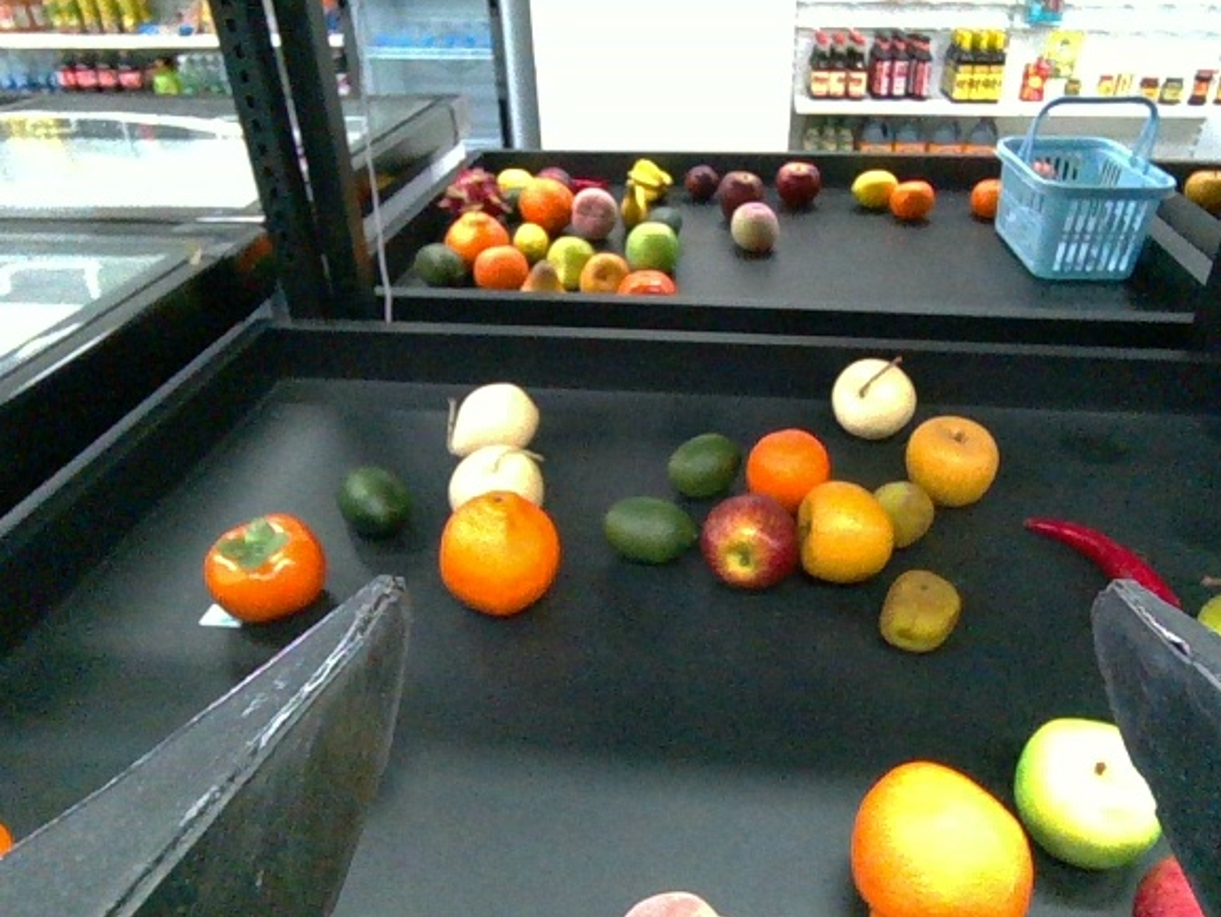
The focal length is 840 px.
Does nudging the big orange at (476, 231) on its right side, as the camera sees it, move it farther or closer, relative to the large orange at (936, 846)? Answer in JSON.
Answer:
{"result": "farther"}
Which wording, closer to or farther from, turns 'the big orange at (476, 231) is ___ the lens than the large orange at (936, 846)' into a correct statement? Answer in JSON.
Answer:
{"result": "farther from"}
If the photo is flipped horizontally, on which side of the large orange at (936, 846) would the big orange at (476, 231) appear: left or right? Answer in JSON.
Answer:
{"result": "right"}
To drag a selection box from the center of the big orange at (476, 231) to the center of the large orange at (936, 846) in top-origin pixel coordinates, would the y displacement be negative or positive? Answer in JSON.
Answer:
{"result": "positive"}
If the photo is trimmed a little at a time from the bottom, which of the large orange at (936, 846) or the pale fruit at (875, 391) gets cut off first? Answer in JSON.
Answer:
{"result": "the large orange"}
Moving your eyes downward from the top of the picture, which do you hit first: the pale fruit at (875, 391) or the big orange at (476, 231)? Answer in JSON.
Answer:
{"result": "the big orange"}
